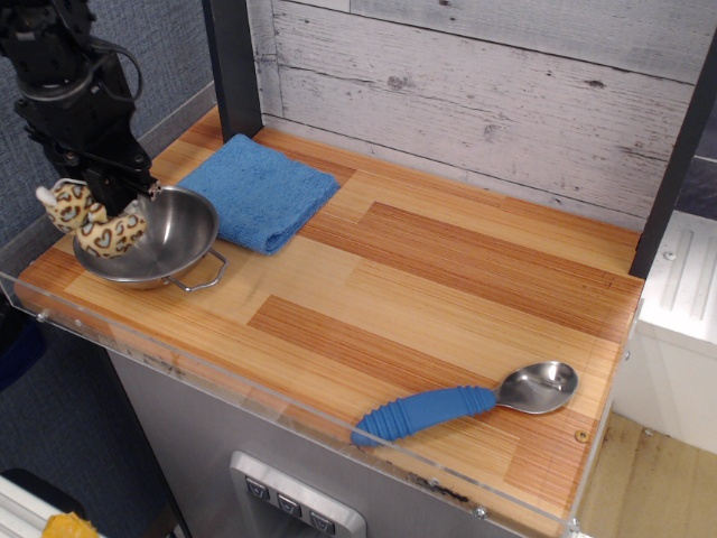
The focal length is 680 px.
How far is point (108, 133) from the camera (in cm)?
40.9
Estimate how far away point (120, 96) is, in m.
0.408
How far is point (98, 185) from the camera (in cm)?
42.0
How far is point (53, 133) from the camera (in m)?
0.405
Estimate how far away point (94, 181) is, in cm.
41.7
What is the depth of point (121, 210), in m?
0.455
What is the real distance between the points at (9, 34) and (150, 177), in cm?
10.8
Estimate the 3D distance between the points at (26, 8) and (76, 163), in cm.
11.0
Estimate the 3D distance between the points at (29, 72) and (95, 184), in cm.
8.1
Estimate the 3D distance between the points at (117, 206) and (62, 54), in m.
0.112
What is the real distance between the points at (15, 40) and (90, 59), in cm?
4.5
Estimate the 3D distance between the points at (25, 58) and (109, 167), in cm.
8.0
